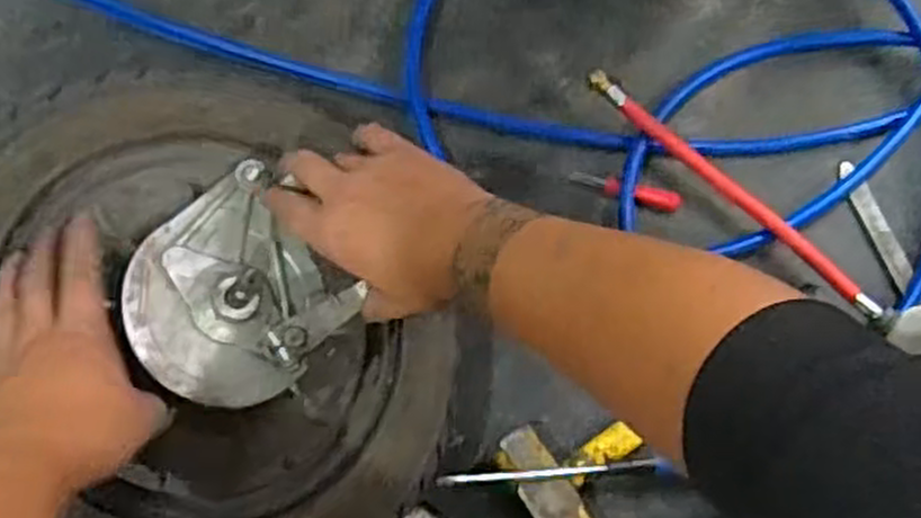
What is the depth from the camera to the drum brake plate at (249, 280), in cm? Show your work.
Opposite edges: (145, 376), (307, 248)
True size parallel to the image plane: about 13.1 cm
Size in pixels = sqrt((307 - 145)^2 + (376 - 248)^2) = 206 px
Focal length: about 900 px
Depth = focal length * true size / size in pixels = 900 * 13.1 / 206 = 57.2 cm
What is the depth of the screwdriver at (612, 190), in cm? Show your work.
Opposite edges: (570, 180), (681, 205)
True size parallel to the image plane: about 9.9 cm
Size in pixels = sqrt((681 - 570)^2 + (205 - 180)^2) = 114 px
Depth = focal length * true size / size in pixels = 900 * 9.9 / 114 = 78.2 cm
